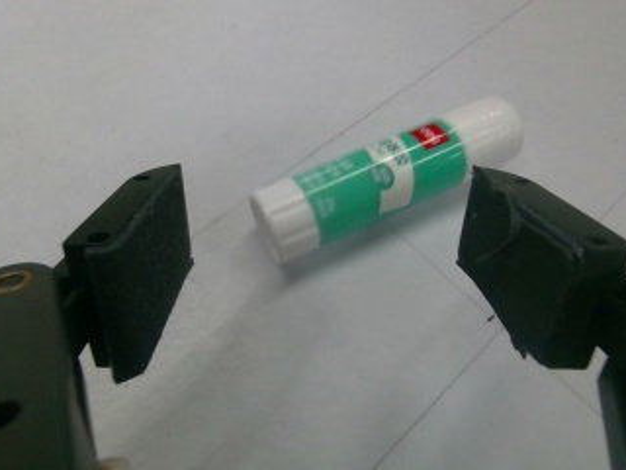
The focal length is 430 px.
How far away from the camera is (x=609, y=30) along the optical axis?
8.24 inches

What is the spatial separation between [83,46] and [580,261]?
21.7cm

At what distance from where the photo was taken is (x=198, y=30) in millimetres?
202

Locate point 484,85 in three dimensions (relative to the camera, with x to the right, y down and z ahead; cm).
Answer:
(7.5, -6.6, 19.0)

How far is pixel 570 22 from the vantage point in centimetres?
21.2

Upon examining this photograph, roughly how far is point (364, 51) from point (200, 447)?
17.5 cm

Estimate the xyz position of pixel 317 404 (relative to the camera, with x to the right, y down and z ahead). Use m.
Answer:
(0.001, 0.050, 0.126)

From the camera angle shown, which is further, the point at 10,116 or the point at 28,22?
the point at 28,22

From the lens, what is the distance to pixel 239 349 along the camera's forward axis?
133 millimetres

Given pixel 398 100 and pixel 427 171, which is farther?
pixel 398 100

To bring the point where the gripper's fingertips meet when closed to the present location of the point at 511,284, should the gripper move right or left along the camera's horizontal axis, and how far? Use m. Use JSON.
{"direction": "right", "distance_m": 0.042}

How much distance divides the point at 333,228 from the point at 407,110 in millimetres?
76

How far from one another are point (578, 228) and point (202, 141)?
0.135 m

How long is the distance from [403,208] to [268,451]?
87 mm

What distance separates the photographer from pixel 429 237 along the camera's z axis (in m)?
0.153

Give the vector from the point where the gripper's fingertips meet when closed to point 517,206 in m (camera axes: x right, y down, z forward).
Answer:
(0.042, -0.001, -0.018)

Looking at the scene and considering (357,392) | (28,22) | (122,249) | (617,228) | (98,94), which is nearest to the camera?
(122,249)

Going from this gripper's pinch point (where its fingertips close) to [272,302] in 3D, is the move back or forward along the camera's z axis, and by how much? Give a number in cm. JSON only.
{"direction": "forward", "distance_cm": 3.2}

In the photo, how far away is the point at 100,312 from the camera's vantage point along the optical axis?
0.074 metres

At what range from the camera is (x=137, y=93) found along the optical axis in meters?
0.182

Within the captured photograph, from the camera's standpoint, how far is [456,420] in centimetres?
12.6

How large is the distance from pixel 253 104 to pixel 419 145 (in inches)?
3.00

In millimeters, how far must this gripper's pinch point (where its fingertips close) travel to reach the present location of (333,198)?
27

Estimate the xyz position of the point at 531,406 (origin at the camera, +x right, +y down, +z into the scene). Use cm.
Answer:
(6.5, 5.1, 12.8)

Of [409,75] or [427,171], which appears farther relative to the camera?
[409,75]

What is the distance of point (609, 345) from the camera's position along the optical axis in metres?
0.076

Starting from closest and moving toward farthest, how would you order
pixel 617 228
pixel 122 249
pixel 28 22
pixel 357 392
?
pixel 122 249
pixel 357 392
pixel 617 228
pixel 28 22
